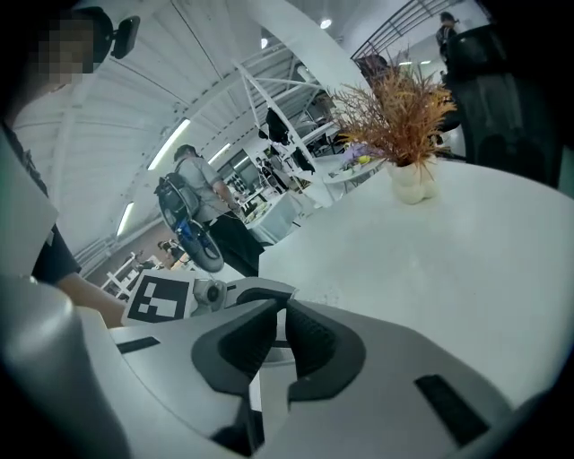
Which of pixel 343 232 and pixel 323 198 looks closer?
pixel 343 232

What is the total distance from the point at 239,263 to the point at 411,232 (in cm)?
97.4

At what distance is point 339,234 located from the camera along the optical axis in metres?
0.288

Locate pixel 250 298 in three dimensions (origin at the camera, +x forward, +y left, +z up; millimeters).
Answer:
(177, 50, -94)

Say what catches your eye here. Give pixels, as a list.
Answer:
- backpack (193, 207)

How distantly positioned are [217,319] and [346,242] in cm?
25.2

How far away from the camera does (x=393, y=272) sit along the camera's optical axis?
0.518ft

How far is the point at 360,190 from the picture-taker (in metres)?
0.359

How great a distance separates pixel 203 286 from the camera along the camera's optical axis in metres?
0.132

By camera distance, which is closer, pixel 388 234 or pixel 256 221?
pixel 388 234

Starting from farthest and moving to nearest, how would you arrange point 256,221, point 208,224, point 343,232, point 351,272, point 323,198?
point 323,198
point 256,221
point 208,224
point 343,232
point 351,272

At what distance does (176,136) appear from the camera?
5.009ft

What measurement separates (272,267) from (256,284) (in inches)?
6.50

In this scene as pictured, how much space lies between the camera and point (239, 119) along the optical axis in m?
3.010

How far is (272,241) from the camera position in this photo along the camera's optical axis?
1.196 metres

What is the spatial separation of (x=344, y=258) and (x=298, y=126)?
173.5 cm

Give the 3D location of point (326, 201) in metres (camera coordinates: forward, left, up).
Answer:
(1.772, -0.544, 0.414)

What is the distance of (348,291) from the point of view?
18.3 cm
